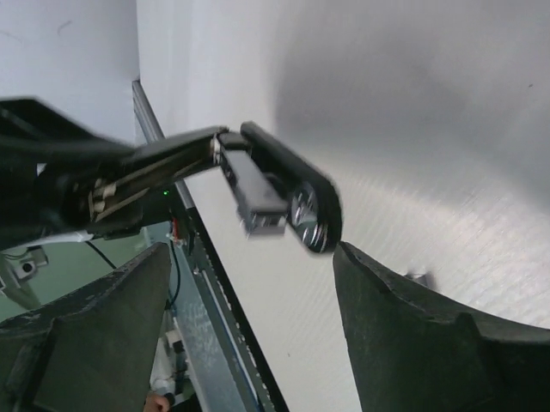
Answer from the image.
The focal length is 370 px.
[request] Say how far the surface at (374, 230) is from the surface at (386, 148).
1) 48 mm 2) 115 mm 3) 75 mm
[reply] 1
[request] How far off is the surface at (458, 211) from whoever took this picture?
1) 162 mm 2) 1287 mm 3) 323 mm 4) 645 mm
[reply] 1
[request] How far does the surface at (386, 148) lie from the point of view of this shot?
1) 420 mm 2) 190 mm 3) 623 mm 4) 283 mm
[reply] 2
